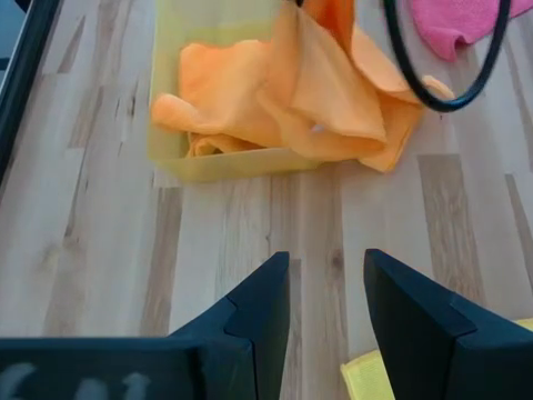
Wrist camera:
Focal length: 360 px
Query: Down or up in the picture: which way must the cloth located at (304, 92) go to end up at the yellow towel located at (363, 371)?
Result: down
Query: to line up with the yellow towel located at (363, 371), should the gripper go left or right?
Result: right
